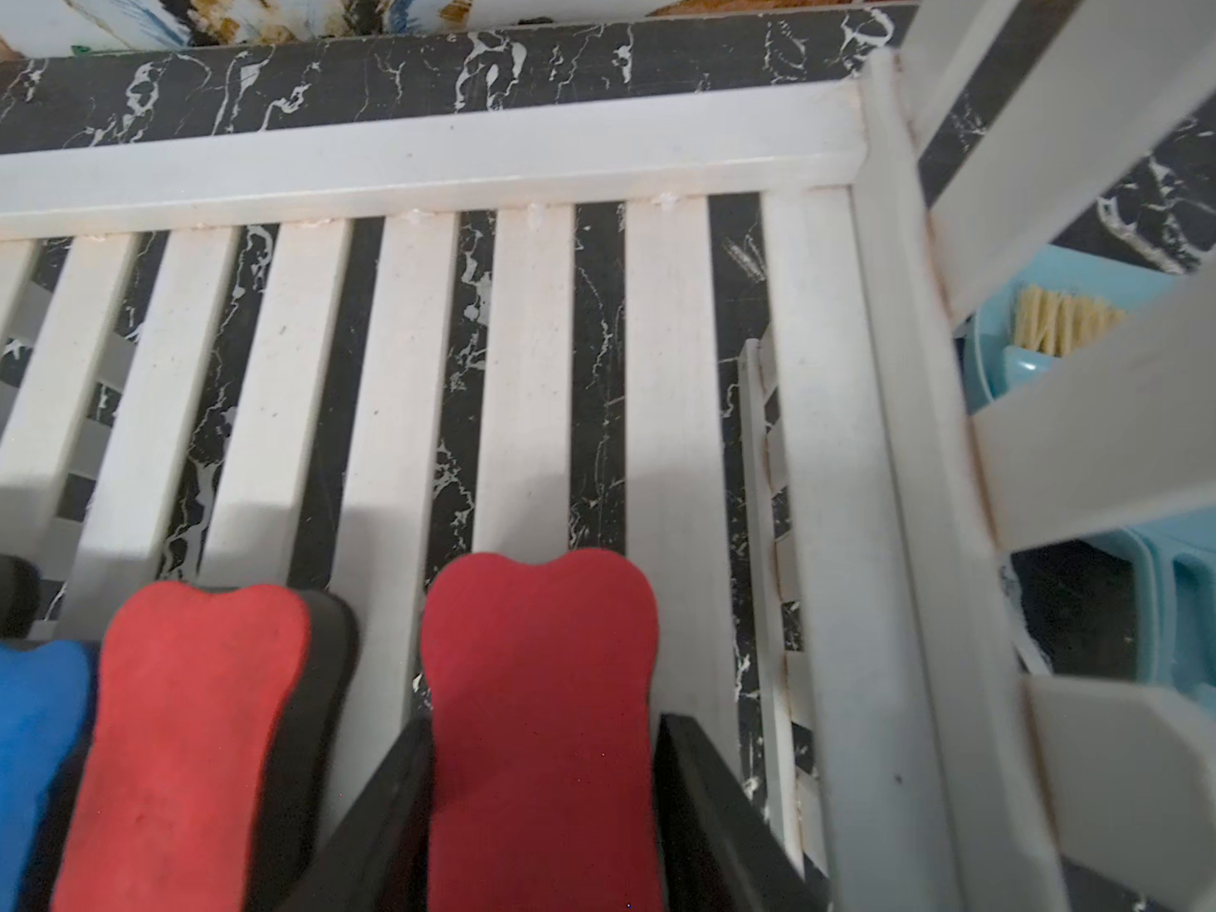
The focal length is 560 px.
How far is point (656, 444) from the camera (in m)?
0.116
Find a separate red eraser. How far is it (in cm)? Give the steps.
Position in the image: (536, 636)
Opposite edges: (433, 737), (648, 733)
Span in pixels = √((648 − 433)² + (737 − 733)²) = 215 px
Actual span ≈ 3.3 cm
Distance = focal length × actual span ÷ span in pixels = 560 × 3.3 ÷ 215 = 8.6 cm
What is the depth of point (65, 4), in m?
0.399
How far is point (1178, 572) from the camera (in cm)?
18.8
